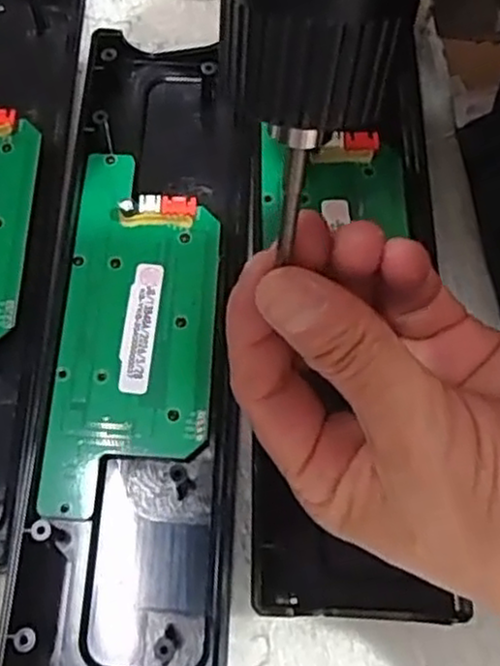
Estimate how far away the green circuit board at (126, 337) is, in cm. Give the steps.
Edge pixels: (129, 154), (78, 521)
Actual span ≈ 13.5 cm
Span in pixels = sqrt((129 - 78)^2 + (521 - 154)^2) = 371 px
Focal length ≈ 700 px
Distance from the camera = focal length * actual span / span in pixels = 700 * 13.5 / 371 = 25.5 cm
